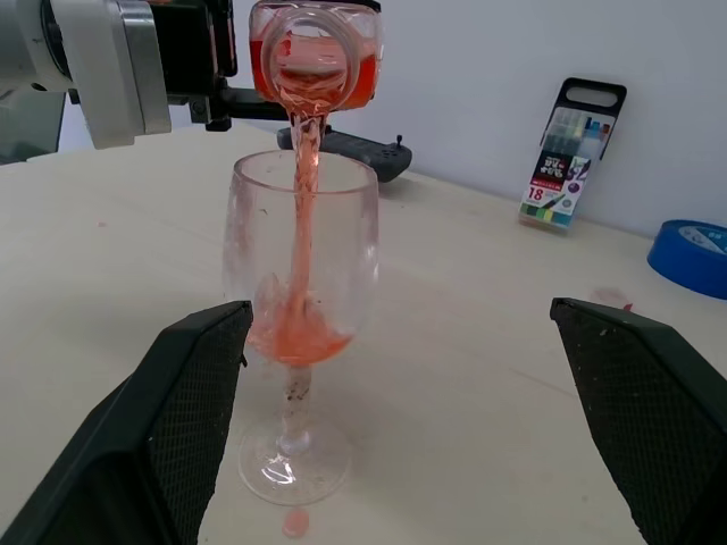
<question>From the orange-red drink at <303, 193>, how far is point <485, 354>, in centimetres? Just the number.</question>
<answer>24.2</answer>
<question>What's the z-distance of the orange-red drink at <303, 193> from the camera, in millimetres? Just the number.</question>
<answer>176</answer>
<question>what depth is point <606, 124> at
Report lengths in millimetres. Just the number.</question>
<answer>573</answer>
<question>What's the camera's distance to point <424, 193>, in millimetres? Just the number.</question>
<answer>670</answer>
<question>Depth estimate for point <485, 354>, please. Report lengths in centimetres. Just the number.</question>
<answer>36.0</answer>
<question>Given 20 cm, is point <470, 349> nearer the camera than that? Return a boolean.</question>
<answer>false</answer>
